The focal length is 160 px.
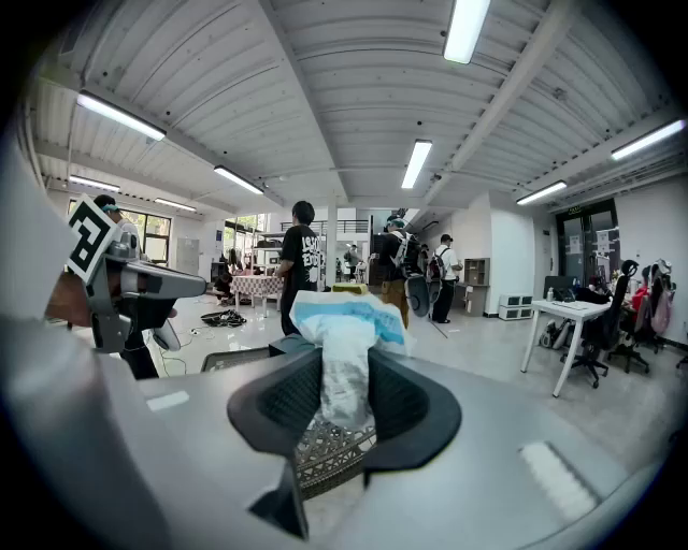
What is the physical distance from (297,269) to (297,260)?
0.229ft

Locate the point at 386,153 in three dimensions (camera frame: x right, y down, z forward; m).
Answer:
(0.635, -1.893, 2.228)

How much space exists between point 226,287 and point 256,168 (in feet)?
9.370

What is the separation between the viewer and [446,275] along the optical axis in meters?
2.654

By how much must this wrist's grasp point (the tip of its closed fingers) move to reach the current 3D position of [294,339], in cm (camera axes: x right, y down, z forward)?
(-22.7, 25.4, 56.2)

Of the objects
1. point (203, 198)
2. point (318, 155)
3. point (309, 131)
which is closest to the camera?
point (309, 131)

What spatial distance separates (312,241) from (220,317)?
2.284 m

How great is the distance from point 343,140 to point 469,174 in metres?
2.282

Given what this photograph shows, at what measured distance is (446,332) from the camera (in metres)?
2.310

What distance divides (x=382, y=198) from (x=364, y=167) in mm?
1607

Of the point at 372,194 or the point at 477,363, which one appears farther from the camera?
the point at 372,194

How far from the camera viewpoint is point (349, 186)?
3489mm

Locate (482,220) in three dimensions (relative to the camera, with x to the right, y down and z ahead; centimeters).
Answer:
(313.0, -116.3, 302.3)

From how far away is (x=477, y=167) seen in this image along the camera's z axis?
212.1 cm

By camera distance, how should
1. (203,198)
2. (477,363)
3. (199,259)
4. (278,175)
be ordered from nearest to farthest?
(477,363) < (278,175) < (203,198) < (199,259)

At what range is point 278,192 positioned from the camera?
11.980 ft

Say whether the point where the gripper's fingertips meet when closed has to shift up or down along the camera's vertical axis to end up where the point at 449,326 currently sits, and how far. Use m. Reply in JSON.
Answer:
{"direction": "down", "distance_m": 0.948}

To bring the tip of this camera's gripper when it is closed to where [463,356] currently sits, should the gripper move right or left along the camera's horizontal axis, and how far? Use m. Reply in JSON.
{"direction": "right", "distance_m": 1.430}

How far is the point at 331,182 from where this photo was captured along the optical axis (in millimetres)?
3229

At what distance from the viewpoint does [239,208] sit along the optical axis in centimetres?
429.0

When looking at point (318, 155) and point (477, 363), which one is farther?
point (318, 155)

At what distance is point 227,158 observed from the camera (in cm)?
205.5

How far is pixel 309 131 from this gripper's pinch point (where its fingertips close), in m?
2.581

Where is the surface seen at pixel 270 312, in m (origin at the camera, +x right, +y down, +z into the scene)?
(-1.623, 0.875, 3.199)

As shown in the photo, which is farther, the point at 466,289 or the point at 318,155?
the point at 466,289

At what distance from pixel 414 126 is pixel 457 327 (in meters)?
3.197

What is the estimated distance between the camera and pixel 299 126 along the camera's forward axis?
1.640 meters
